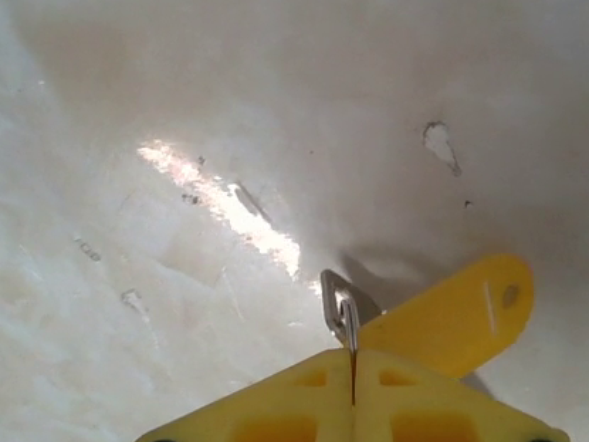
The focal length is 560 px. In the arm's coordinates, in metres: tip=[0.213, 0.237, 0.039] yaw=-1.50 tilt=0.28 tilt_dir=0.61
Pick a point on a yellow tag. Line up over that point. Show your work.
Yellow tag: pixel (452, 329)
Spot straight below the gripper: (372, 310)
Offset right in the picture ≈ 0.017 m
Offset up in the picture ≈ -0.002 m
Picture right, in the arm's axes = (cos(yaw), sin(yaw)) = (cos(-1.50), sin(-1.50)) = (0.071, -0.997)
Picture up, in the arm's axes = (-sin(yaw), cos(yaw)) = (0.997, 0.071)
Move = offset right * picture right + offset up * picture up = 0.017 * (0.071, -0.997) + (-0.002) * (0.997, 0.071) = (-0.001, -0.017) m
New position = tip + move = (0.213, 0.237) + (-0.001, -0.017) = (0.212, 0.220) m
Distance to move = sqrt((-0.001)^2 + (-0.017)^2) = 0.017 m
Already lined up (within 0.02 m)? 0.017 < 0.02, so yes
